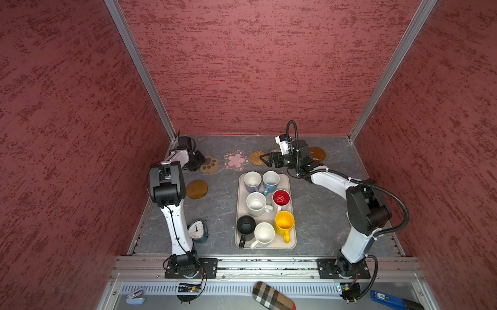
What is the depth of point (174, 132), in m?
1.262
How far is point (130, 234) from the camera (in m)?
0.870
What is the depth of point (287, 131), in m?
0.795
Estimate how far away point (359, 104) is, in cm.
108.2
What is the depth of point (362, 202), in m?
0.495
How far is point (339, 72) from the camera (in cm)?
92.8
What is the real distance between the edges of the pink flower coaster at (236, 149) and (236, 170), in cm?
14.2
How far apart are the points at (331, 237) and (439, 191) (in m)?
0.436
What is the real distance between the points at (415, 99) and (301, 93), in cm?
49.0
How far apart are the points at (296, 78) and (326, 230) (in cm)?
74.9
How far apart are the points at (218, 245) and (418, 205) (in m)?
0.853
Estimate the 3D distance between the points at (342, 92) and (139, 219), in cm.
124.9
